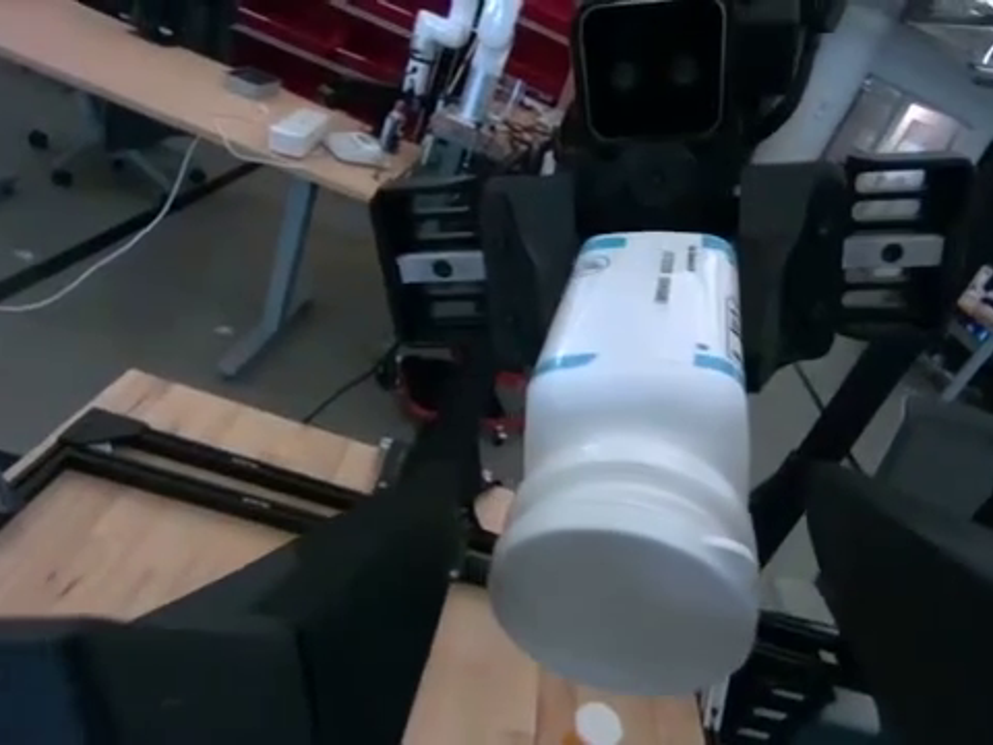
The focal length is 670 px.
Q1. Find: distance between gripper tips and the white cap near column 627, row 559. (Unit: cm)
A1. 2.0 cm

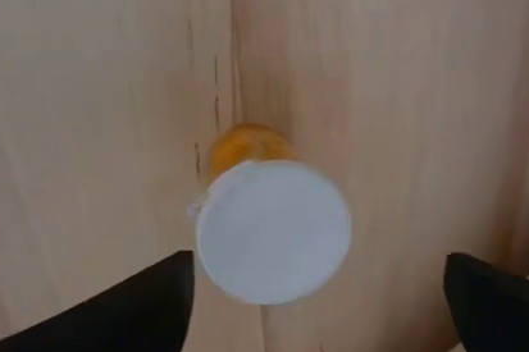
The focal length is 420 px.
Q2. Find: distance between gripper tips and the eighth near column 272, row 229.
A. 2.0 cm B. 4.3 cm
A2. A

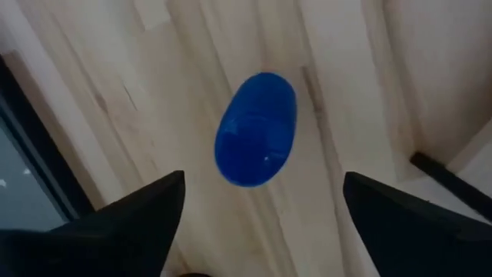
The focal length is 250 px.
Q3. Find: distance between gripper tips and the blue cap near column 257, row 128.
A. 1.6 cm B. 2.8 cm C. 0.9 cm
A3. B

